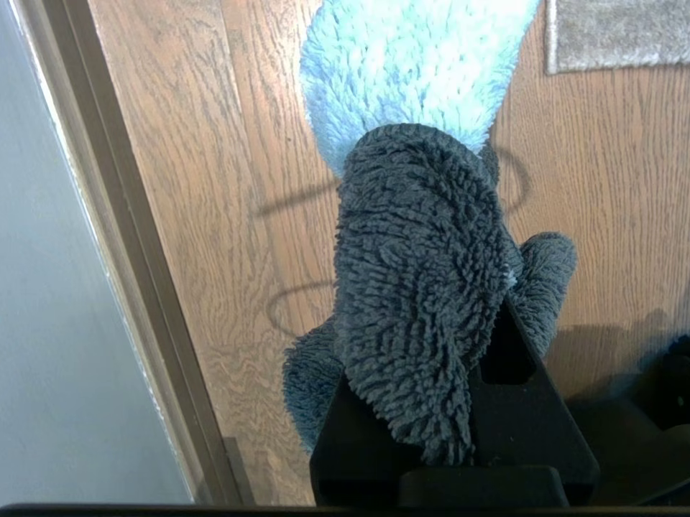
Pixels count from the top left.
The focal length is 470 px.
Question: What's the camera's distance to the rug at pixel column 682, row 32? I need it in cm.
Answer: 37.7cm

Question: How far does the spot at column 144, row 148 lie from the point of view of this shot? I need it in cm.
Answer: 48.2cm

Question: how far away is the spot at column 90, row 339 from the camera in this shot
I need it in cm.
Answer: 43.5cm

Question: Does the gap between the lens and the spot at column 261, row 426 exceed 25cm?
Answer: yes

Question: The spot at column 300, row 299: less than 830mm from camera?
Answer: yes

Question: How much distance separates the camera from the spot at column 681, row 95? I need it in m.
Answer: 0.409m

